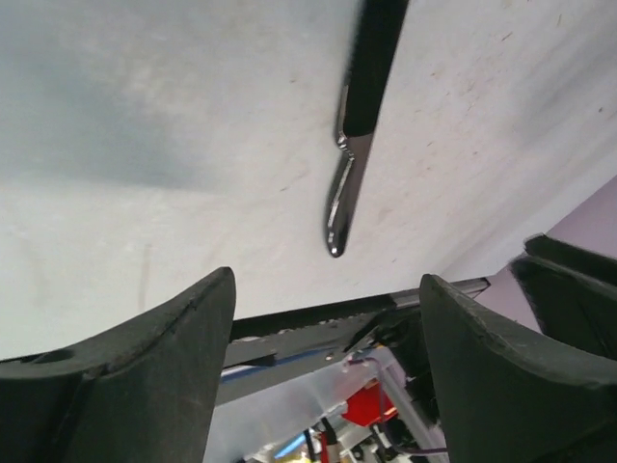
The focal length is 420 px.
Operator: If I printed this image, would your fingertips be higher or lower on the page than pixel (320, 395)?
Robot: The fingertips are higher in the image.
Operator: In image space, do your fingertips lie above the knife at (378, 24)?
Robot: No.
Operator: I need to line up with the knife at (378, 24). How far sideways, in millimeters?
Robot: It comes to 18 mm to the right.
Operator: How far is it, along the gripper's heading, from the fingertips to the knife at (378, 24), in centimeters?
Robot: Something like 6.2 cm.
